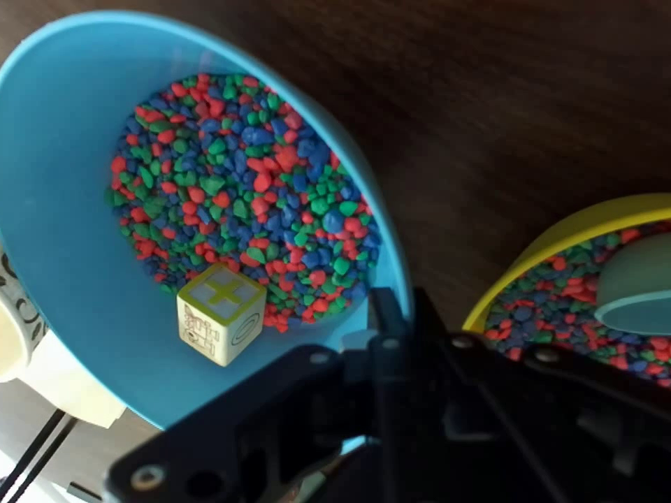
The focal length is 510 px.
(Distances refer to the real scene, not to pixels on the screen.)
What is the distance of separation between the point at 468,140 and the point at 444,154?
1.3 cm

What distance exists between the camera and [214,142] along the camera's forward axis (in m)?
0.22

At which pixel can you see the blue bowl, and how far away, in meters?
(68, 189), 0.224 meters

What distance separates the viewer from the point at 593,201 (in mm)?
249

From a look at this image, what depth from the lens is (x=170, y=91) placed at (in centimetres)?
21.9

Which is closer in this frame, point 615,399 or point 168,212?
point 615,399

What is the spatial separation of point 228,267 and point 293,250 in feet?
0.12

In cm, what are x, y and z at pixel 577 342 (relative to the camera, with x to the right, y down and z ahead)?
(11.9, 4.5, 26.1)

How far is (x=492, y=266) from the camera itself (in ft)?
0.92

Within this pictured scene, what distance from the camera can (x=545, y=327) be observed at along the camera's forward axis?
0.860 feet

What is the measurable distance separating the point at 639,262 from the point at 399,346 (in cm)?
14.2

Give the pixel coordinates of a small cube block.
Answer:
(221, 313)

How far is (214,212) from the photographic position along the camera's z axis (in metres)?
0.24

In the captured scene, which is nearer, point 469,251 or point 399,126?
point 399,126

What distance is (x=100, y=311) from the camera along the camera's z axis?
23.8 centimetres

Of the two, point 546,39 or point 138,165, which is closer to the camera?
point 546,39

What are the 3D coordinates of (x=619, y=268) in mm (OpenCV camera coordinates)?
(120, 7, 224)

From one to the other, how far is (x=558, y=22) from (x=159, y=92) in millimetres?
167

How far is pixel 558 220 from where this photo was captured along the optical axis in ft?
0.85
